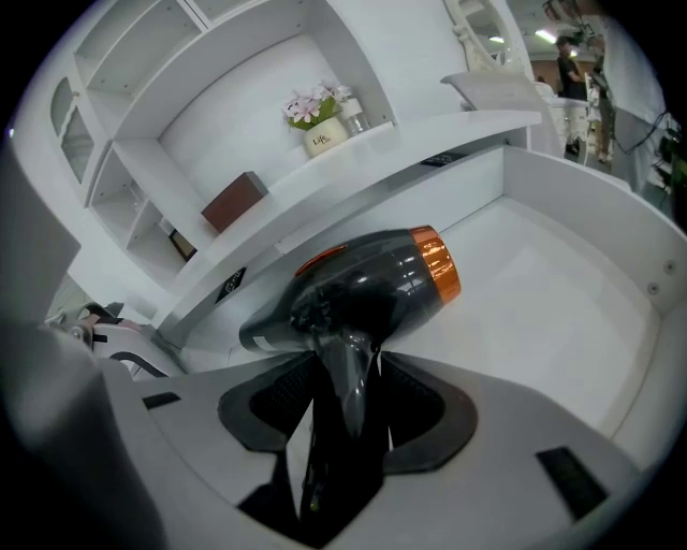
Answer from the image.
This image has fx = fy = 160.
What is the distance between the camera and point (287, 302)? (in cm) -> About 11cm.
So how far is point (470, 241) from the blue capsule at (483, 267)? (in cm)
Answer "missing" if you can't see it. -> missing
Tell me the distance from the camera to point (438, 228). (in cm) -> About 19cm.
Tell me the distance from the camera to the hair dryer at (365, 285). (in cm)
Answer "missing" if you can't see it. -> About 9cm.
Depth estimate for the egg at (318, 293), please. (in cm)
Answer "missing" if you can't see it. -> missing
